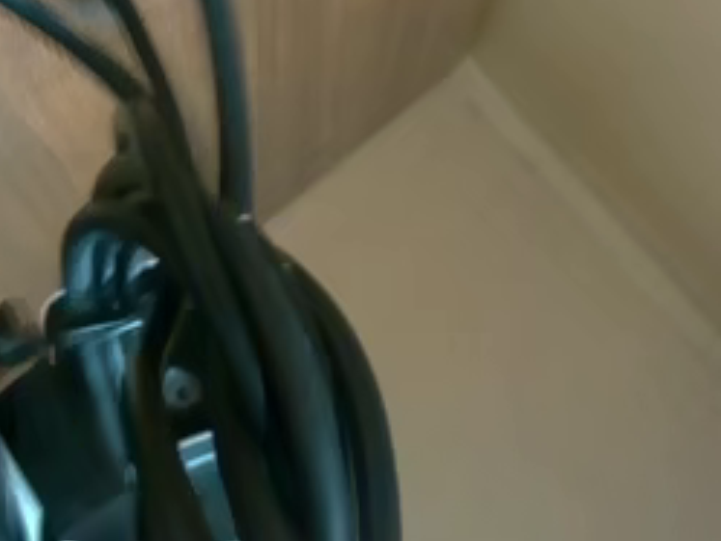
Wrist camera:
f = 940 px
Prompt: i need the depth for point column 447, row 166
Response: 94.8 cm.

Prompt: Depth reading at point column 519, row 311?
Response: 92.2 cm.

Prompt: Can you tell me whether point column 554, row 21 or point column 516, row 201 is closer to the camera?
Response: Point column 554, row 21.

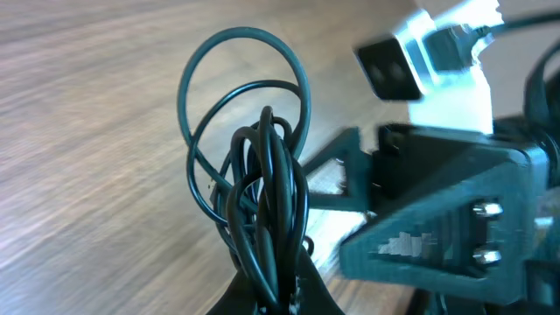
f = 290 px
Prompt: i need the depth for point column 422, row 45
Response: 14.2 cm.

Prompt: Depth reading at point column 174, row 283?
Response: 25.2 cm.

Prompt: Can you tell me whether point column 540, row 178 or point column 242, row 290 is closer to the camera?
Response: Point column 242, row 290.

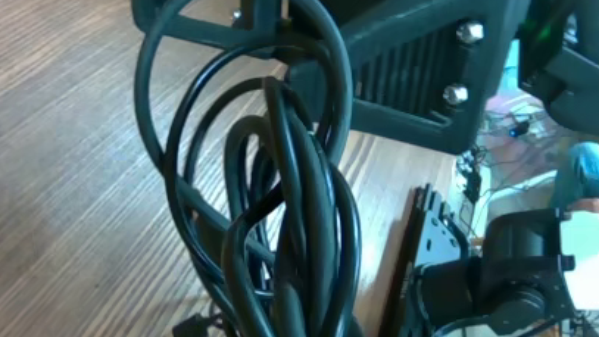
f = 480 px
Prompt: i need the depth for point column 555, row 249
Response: 36.1 cm.

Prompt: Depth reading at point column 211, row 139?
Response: 38.5 cm.

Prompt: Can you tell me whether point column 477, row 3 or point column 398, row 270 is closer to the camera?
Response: Point column 477, row 3.

